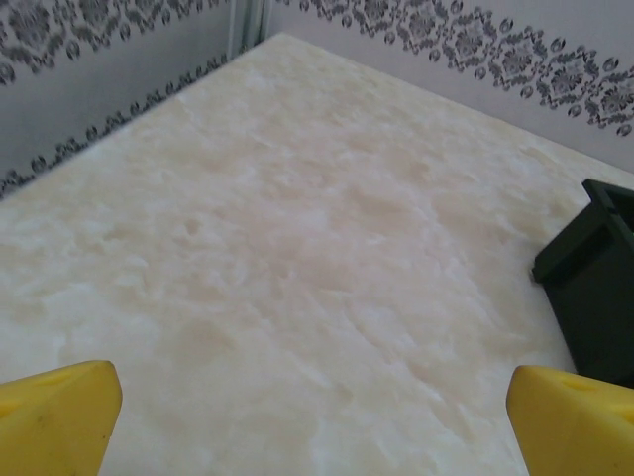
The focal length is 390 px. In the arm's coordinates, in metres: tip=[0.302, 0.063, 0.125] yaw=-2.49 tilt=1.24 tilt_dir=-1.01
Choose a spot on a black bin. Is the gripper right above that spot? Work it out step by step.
Black bin: at (593, 288)
Where the gripper would land: below the image
Offset right in the image: about 0.210 m
Offset up in the image: about 0.118 m
Image right, in the arm's axes = (cos(yaw), sin(yaw)) = (cos(-2.49), sin(-2.49)) = (-0.795, -0.606)
Image up, in the arm's axes = (-sin(yaw), cos(yaw)) = (0.606, -0.795)
Move = offset right * image right + offset up * image up = 0.210 * (-0.795, -0.606) + 0.118 * (0.606, -0.795) = (-0.095, -0.221) m
Target = tip + move = (0.302, 0.063) + (-0.095, -0.221) = (0.207, -0.158) m
Distance to move = sqrt((-0.095)^2 + (-0.221)^2) = 0.241 m
Lined up (within 0.02 m)? 0.241 >= 0.02, so no
